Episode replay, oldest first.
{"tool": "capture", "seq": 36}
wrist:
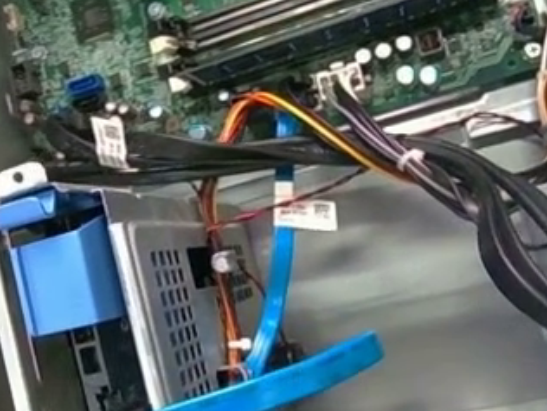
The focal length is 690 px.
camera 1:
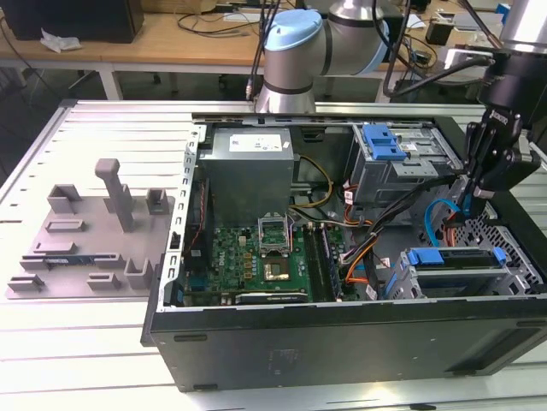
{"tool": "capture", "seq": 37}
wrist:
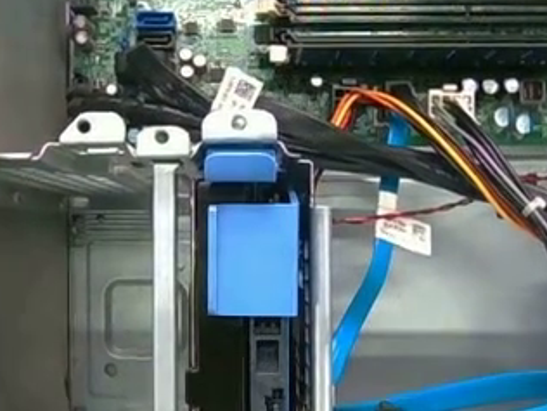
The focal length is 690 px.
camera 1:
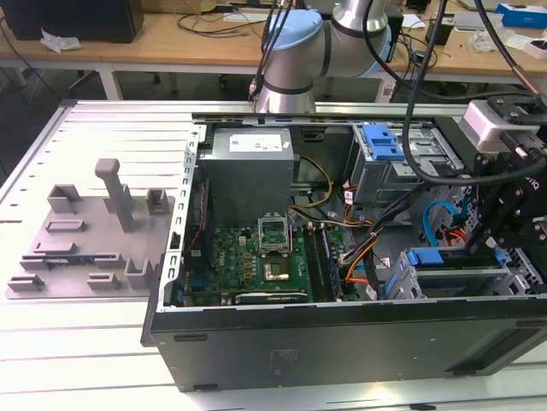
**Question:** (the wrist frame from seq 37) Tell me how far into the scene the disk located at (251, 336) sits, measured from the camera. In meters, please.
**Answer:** 0.164

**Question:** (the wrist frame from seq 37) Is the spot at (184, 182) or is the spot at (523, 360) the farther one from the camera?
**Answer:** spot at (523, 360)

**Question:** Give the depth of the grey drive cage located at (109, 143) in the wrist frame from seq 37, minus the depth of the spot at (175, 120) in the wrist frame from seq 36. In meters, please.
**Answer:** -0.170

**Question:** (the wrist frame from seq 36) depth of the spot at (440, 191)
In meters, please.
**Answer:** 0.244

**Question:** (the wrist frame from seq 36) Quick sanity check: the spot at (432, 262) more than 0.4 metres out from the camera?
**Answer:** no

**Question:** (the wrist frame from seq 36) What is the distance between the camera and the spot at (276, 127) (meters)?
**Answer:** 0.304

